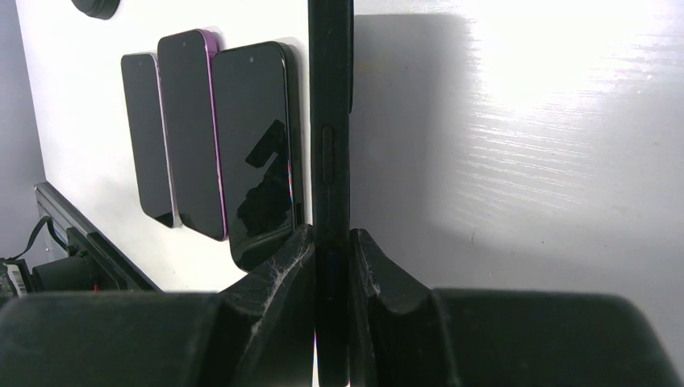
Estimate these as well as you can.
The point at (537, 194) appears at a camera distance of 12.7 centimeters.
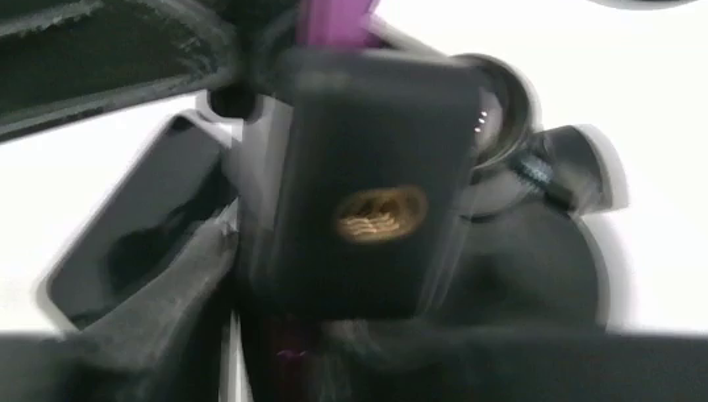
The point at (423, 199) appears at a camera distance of 7.3 centimeters.
